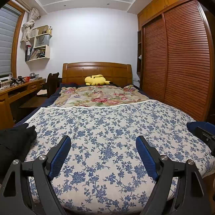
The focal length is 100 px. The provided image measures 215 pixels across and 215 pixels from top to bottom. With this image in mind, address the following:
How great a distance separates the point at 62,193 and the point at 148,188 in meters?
0.27

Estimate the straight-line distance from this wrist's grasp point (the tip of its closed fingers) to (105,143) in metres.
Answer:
0.37

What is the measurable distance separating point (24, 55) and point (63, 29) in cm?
97.0

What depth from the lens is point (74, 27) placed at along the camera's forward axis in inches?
62.94

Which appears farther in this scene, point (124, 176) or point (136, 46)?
point (136, 46)

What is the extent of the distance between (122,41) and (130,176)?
2.33m

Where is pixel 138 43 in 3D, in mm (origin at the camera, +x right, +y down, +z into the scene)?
(693, -1417, 1863)

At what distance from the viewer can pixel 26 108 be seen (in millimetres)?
1072

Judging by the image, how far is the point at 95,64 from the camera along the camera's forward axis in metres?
1.92

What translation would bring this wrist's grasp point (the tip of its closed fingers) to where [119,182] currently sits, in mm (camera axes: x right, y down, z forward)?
(47, 204, 140)

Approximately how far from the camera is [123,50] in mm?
1955

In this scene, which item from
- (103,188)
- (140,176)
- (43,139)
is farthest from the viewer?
(43,139)

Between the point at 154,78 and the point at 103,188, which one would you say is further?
the point at 154,78

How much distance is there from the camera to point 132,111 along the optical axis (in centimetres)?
84.3

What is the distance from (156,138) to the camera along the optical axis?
51.4 centimetres

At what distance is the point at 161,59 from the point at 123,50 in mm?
1043

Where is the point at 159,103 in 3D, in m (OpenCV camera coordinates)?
(0.533, -0.050, 0.958)

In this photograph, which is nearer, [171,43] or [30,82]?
[171,43]

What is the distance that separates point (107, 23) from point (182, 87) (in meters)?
1.99

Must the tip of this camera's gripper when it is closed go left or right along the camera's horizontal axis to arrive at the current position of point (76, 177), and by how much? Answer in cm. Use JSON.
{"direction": "left", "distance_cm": 9.8}

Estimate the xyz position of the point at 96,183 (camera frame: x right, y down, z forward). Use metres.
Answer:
(-0.034, 0.242, 0.261)

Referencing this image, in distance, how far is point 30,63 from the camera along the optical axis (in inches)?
62.53

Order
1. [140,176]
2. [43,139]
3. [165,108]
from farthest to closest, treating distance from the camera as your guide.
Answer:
[165,108]
[43,139]
[140,176]

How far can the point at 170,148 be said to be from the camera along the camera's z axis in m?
0.42

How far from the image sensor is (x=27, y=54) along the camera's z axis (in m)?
1.37

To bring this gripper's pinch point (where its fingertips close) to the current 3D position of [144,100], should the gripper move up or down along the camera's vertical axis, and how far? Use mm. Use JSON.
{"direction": "up", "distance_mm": 124}

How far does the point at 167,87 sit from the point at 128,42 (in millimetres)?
1446
